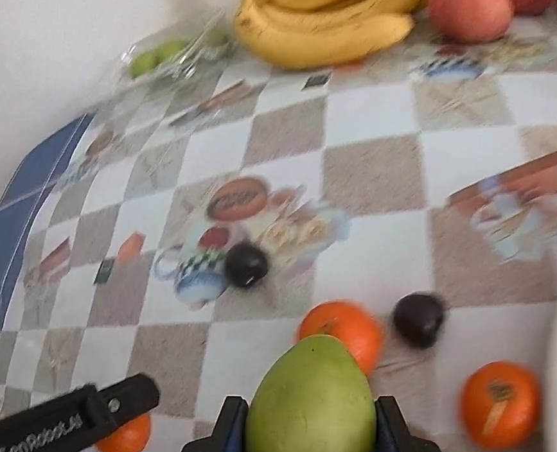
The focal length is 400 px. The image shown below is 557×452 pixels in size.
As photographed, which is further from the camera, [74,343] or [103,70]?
[103,70]

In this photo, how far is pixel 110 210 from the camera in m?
0.357

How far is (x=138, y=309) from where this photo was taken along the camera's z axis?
0.270 metres

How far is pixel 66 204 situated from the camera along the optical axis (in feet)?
1.328

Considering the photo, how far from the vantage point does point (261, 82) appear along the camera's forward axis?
1.205 ft

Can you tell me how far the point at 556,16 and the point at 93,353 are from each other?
506 millimetres

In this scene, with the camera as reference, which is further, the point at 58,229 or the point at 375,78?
the point at 58,229

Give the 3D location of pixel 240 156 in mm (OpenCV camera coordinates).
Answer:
(-30, -56, 309)

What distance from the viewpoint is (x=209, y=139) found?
34.3cm

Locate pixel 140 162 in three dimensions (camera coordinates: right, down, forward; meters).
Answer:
(-0.136, -0.067, 0.374)

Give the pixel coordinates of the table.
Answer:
[372, 173]

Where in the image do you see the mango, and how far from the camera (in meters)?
(311,423), 0.089 meters

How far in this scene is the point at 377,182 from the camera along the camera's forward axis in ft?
0.775

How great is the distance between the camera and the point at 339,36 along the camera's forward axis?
12.16 inches

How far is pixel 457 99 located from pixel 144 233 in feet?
0.854

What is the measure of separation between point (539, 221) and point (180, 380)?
226 millimetres

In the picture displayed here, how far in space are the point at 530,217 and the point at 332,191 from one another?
0.120 meters

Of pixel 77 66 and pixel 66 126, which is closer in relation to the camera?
pixel 77 66

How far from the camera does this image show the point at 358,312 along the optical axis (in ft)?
0.549
